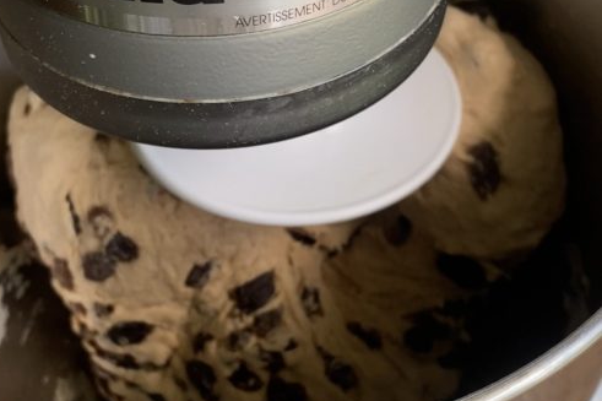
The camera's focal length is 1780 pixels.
The camera is separated from the dough by 64.4cm.
